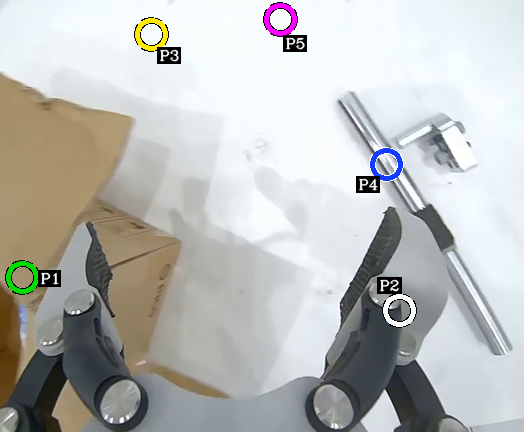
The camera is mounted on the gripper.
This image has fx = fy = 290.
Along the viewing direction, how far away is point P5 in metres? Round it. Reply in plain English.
Close to 0.24 m.

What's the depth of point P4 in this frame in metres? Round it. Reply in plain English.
Estimated at 0.22 m.

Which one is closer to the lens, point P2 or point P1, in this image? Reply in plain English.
That's point P2.

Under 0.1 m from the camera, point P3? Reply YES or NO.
NO.

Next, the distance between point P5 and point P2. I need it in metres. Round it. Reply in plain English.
Close to 0.25 m.

